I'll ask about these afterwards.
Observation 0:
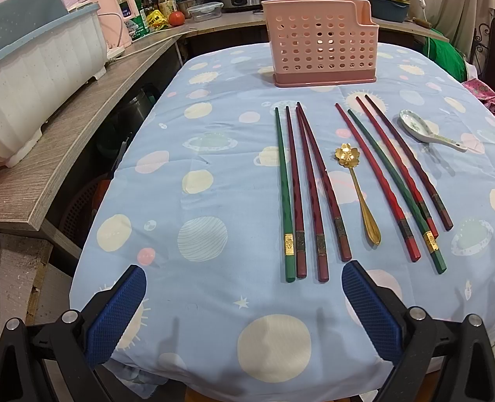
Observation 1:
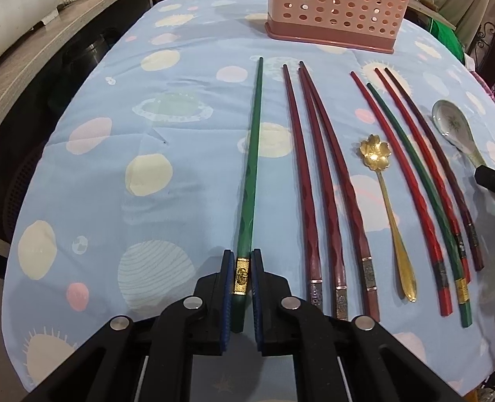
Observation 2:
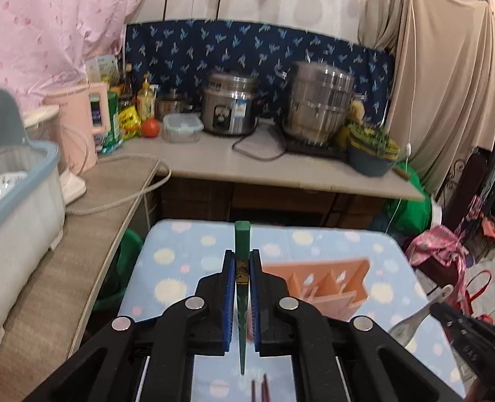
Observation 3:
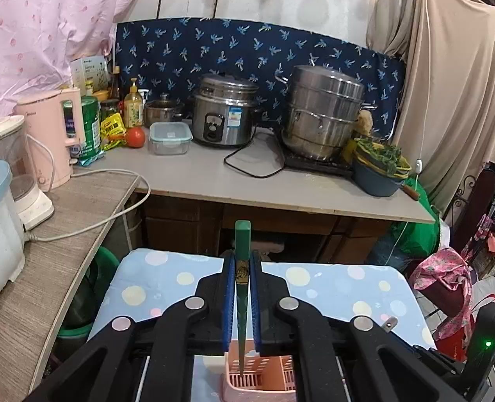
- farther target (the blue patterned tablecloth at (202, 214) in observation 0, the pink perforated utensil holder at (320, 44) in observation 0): The pink perforated utensil holder
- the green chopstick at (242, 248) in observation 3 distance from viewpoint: 111 mm
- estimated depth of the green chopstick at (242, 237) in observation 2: 109 mm
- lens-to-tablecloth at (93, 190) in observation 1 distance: 146 mm
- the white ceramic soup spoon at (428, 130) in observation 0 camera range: 241 mm
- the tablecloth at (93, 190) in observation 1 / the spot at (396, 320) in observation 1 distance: 217 mm
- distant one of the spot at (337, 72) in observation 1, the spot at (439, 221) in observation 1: The spot at (337, 72) in observation 1
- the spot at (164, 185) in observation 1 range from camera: 149 mm
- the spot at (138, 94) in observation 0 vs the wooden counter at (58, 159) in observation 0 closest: The wooden counter at (58, 159) in observation 0
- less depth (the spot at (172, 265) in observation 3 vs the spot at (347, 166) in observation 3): The spot at (172, 265) in observation 3
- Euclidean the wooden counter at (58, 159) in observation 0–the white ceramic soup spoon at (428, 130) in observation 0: 476 mm
